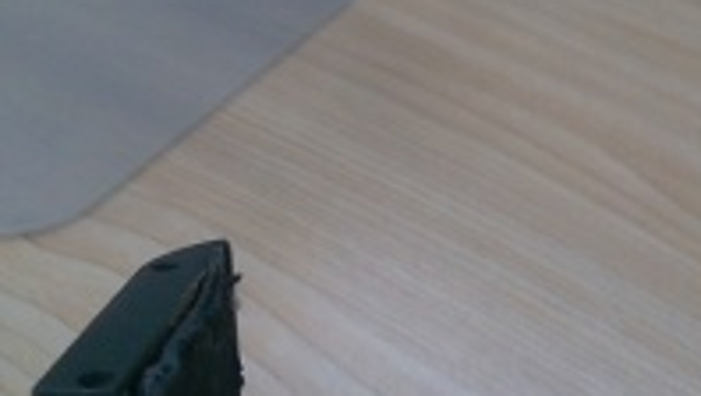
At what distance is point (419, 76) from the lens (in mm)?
264

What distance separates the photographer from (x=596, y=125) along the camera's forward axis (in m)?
0.245

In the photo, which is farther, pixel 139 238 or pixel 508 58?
pixel 508 58

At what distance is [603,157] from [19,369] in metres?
0.175

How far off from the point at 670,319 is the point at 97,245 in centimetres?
15.7

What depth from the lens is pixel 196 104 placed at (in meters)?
0.243

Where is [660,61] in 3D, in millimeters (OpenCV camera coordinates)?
(110, -48, 266)

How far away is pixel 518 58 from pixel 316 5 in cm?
7.2

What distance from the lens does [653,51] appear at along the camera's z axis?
0.271m

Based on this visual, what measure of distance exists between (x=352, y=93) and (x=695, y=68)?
12.1cm

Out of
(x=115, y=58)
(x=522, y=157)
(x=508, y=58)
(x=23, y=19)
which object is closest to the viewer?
(x=23, y=19)

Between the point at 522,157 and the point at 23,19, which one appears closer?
the point at 23,19

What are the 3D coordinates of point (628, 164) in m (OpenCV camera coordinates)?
(0.087, -0.010, 0.234)

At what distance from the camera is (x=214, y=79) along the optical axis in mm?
243

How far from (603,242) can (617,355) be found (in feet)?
0.119

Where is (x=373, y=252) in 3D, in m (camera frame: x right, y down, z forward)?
(0.007, 0.015, 0.214)

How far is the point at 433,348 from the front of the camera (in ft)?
0.636

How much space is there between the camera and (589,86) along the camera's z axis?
0.848ft

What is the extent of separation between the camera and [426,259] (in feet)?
0.696

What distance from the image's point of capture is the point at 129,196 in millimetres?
230

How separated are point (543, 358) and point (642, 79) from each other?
0.120 metres

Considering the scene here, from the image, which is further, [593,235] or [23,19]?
[593,235]

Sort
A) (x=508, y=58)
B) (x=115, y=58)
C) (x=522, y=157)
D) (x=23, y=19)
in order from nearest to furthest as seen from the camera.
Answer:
(x=23, y=19) → (x=115, y=58) → (x=522, y=157) → (x=508, y=58)
